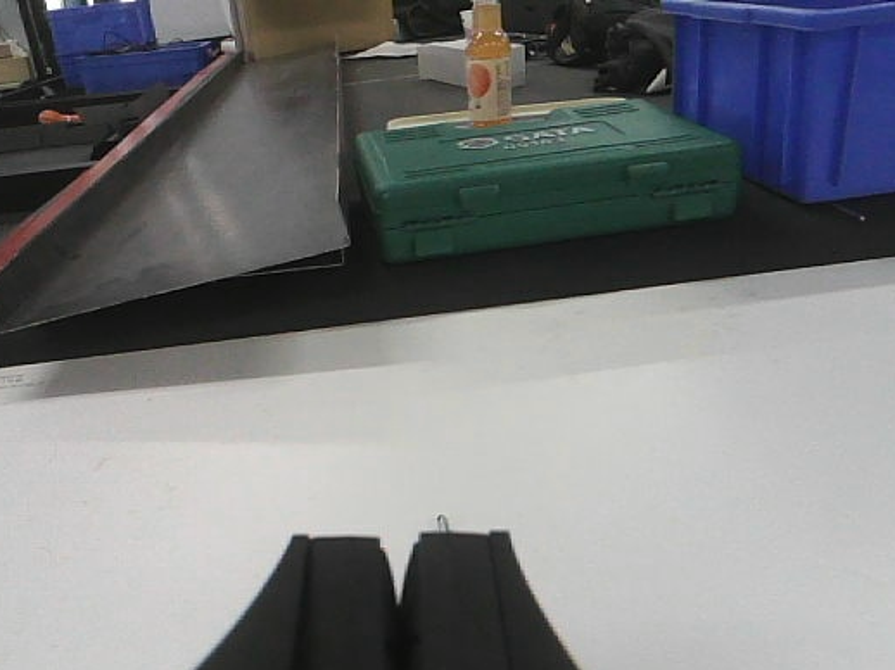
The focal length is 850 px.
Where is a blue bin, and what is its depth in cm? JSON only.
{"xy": [842, 102], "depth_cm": 77.2}
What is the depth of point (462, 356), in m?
0.690
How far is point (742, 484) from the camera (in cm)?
49.4
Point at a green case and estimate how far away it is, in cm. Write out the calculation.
Position in the image: (609, 164)
Endpoints: (367, 199), (739, 151)
Size in pixels = √((739 - 367)² + (199 - 151)²) = 375 px
Physical size ≈ 34.2 cm
Depth = focal length · physical size / size in pixels = 850 · 34.2 / 375 = 77.5 cm
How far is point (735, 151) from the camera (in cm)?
78.6
